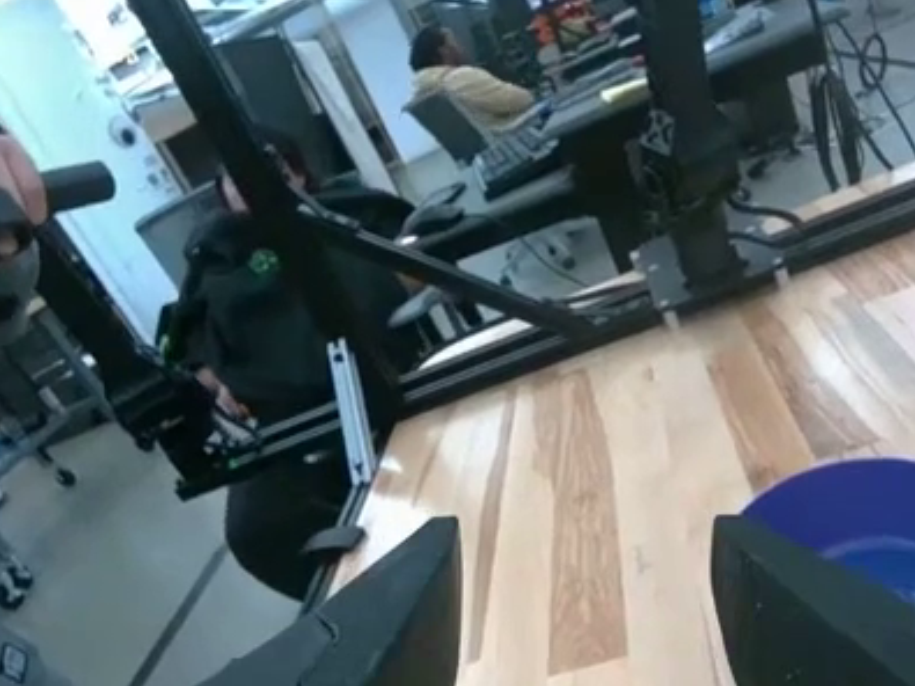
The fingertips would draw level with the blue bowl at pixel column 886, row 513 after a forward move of 233mm.
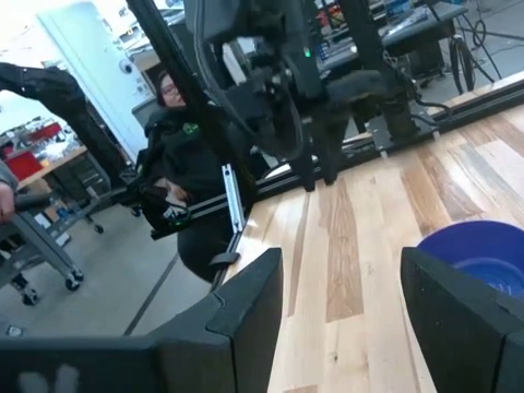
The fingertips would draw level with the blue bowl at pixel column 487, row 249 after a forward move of 231mm.
